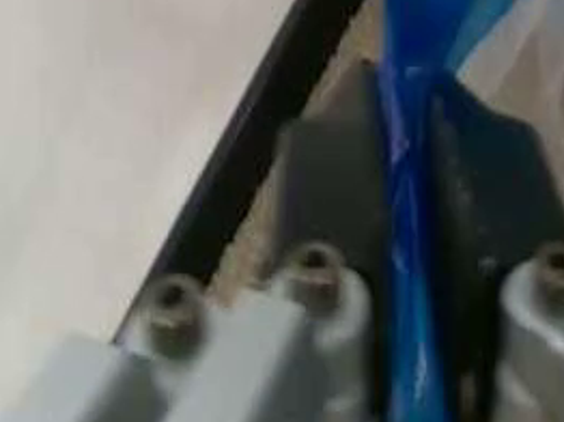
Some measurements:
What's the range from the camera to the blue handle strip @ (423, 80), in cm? around 12.6 cm
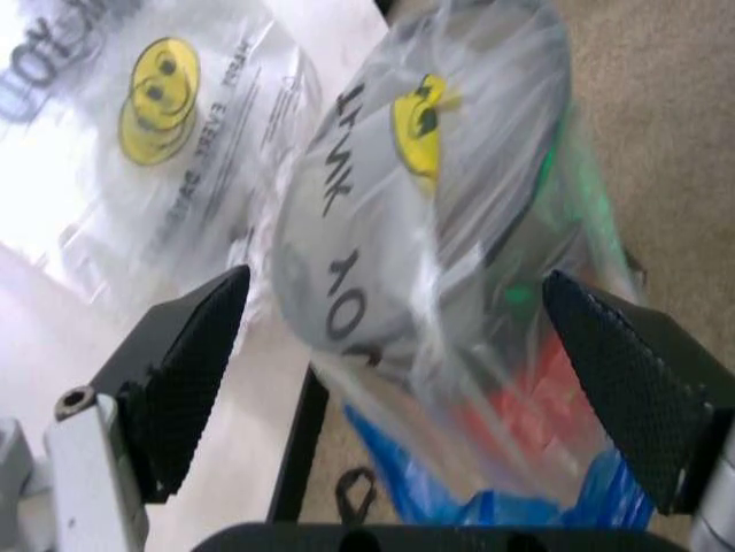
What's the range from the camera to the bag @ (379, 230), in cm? around 21.7 cm
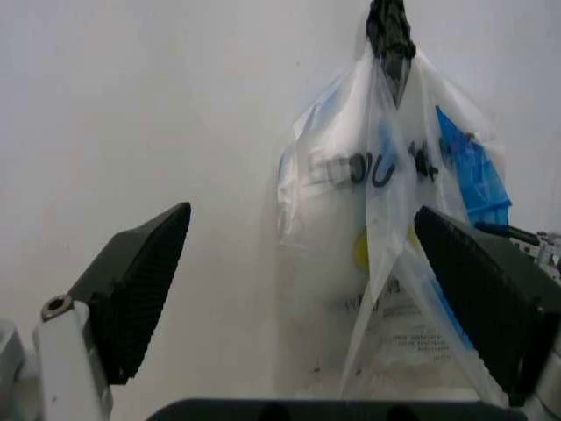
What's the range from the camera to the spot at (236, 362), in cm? around 43.6 cm
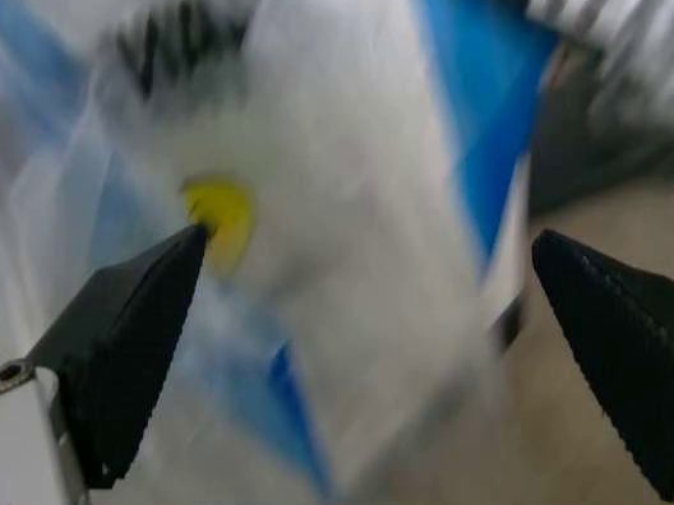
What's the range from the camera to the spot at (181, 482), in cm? around 26.3 cm
